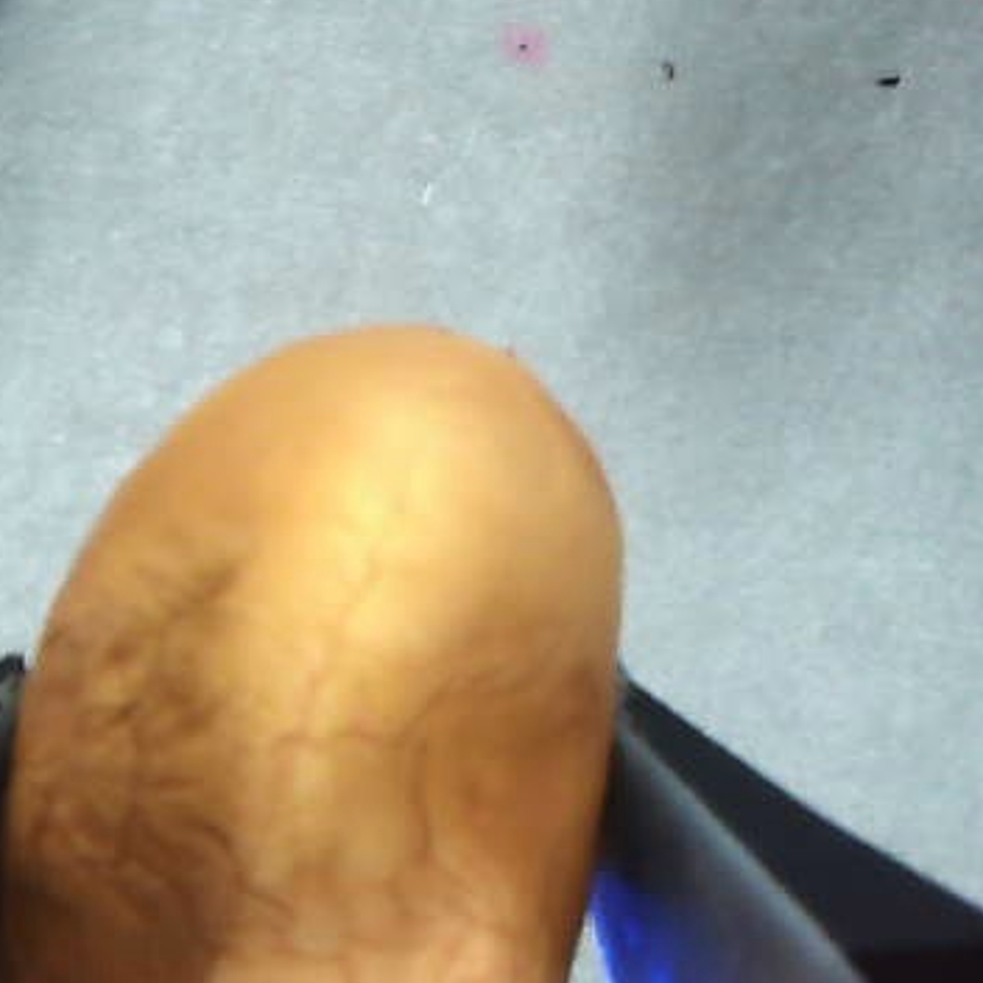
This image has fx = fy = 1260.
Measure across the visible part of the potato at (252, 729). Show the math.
Actual span ≈ 5.0 cm
Endpoints: (20, 693), (605, 784)
Span in pixels = √((605 - 20)² + (784 - 693)²) = 592 px
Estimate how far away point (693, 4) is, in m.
0.32
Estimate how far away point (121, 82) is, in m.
0.34
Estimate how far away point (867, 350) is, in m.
0.32
